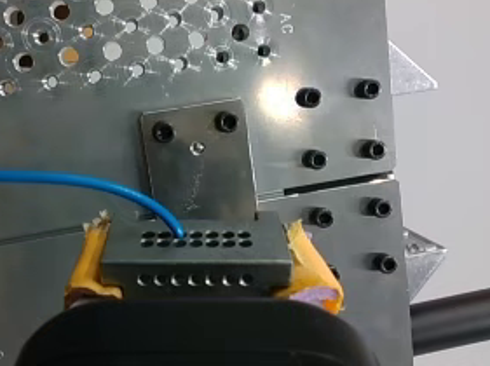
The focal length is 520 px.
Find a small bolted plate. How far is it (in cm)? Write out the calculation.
Pixel: (199, 164)
Endpoints: (148, 172), (250, 157)
Size in pixels = sqrt((250 - 148)**2 + (172 - 157)**2) = 103 px
Actual size ~ 4.9 cm
Depth = focal length * actual size / size in pixels = 520 * 4.9 / 103 = 24.7 cm
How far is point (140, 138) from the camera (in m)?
0.248
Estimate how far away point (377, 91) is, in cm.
25.4
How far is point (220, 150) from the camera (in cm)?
24.7
